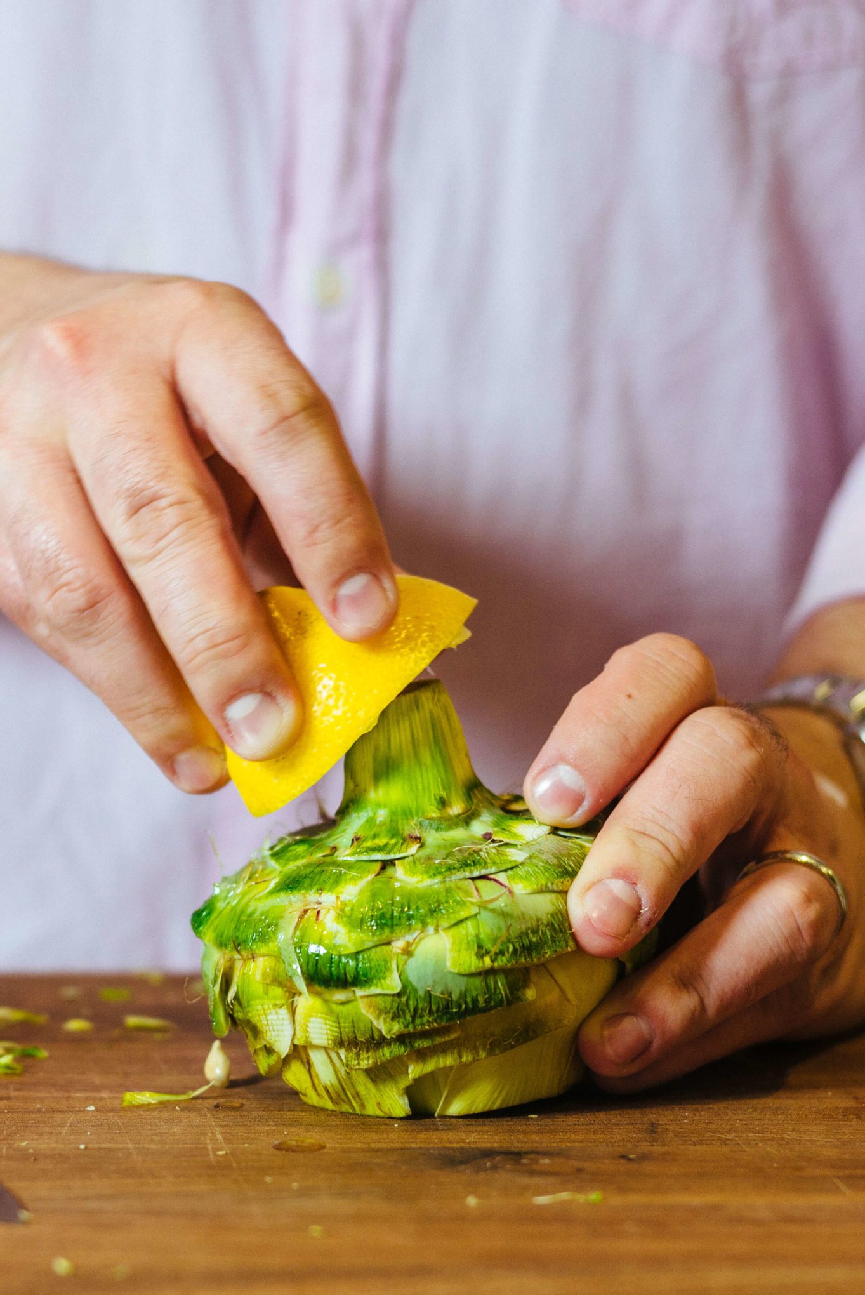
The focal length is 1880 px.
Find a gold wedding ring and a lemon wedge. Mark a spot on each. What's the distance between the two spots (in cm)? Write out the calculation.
Gold wedding ring: at (806, 864), depth ~ 40.4 cm
Lemon wedge: at (346, 678), depth ~ 37.9 cm
Gap across the image ~ 10.6 cm
Depth gap = 40.4 - 37.9 = 2.5 cm
Total distance = sqrt(gap across the image**2 + depth gap**2) = sqrt(10.6**2 + 2.5**2) = 10.9 cm
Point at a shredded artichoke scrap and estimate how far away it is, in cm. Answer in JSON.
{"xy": [211, 1076], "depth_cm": 39.4}
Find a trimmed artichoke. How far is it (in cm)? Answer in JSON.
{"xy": [409, 937], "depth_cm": 35.4}
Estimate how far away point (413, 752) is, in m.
0.396
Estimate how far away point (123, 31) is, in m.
0.535
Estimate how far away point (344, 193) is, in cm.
53.7
